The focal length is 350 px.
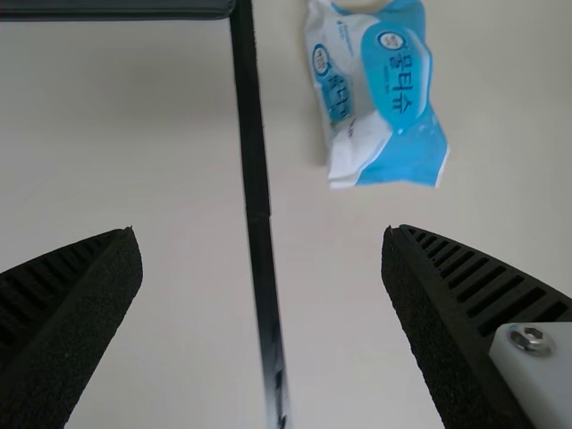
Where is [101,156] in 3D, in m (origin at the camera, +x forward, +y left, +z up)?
(0.258, 0.137, 0.042)

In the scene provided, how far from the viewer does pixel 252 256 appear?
27.2 cm

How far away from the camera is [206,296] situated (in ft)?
0.875

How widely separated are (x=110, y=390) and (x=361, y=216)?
0.758ft

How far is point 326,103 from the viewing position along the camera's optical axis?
0.261m

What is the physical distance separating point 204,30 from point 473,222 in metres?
0.270

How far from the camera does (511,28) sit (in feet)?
1.007

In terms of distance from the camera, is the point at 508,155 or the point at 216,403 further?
the point at 508,155

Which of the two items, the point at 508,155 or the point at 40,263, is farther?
the point at 508,155

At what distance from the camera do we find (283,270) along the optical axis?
27.4 cm

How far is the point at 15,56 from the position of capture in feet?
0.824

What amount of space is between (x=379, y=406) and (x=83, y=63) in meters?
0.351

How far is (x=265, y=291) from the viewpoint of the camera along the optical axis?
272mm

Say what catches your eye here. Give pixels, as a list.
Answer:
- pack (375,107)

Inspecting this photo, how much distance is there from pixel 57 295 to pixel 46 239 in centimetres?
21.2

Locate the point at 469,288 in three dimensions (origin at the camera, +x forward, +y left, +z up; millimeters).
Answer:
(81, -42, -17)

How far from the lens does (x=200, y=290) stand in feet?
0.874

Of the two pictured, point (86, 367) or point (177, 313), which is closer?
point (86, 367)
